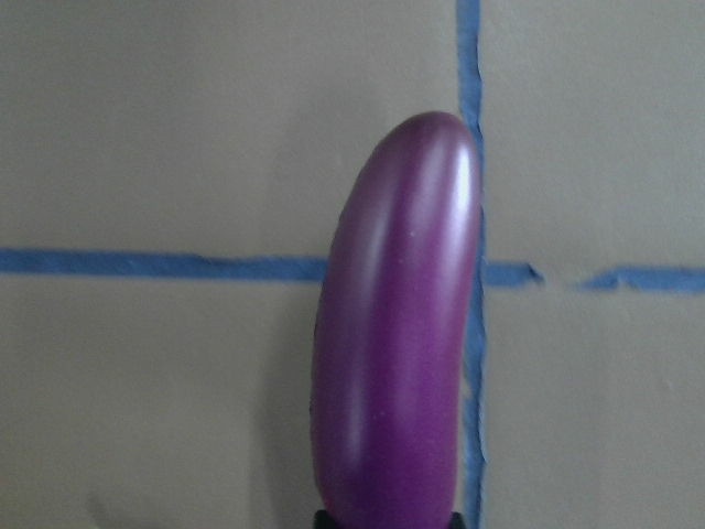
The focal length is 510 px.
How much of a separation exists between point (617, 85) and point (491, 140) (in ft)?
0.22

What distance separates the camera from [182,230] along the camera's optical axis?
23.4 cm

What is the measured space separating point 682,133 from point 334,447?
22.6 cm

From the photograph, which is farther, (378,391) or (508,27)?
(508,27)

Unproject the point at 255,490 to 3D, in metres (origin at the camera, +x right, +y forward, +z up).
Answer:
(-0.046, 0.239, -0.104)

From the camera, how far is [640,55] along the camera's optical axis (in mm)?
246

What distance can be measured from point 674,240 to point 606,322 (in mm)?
52

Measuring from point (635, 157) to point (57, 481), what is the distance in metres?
0.31

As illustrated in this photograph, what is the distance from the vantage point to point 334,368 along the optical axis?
0.15 meters

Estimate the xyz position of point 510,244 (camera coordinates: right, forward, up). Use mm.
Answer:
(75, 243, 11)

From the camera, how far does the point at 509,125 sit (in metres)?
0.24

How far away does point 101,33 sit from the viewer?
0.758ft

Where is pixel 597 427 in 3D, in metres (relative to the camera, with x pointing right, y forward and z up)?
(0.117, 0.246, -0.077)

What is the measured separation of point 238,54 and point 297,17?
3.2 centimetres

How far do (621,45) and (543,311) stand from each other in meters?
0.13

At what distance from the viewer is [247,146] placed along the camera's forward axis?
0.23 m

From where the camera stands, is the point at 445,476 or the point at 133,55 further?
the point at 133,55

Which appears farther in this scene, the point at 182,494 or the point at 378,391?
the point at 182,494

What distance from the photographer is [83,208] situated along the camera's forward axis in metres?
0.23

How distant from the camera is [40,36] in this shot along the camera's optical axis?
0.753 ft

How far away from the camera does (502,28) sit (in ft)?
0.79
